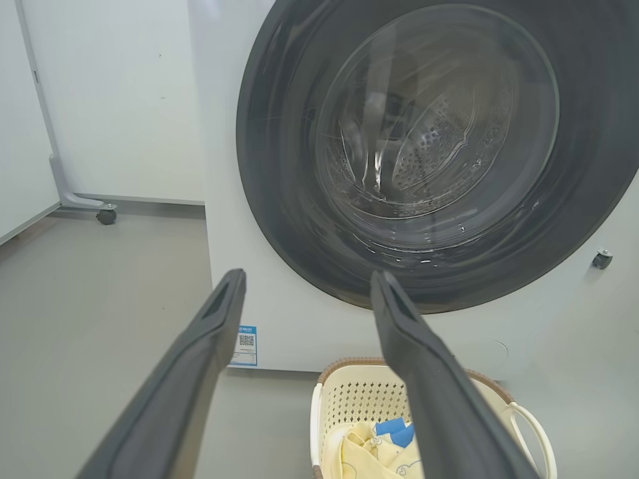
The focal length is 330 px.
What's the depth of pixel 126,62 in this frame? Measure in cm.
about 91.1 centimetres
How much distance separates the camera from pixel 472,108? Measure in cm.
about 42.2 centimetres
Check which of pixel 270,326 and pixel 569,347 is farther from the camera.
pixel 569,347
dist pixel 126,62 to pixel 550,113? Measure in cm.
about 105.0 centimetres
How far does the camera sit from pixel 427,56? Measure in cm.
about 38.4 centimetres
Is it more than 90 centimetres from the camera to pixel 550,113?
no
Camera distance of pixel 232,401? Measure in cm.
about 58.6 centimetres
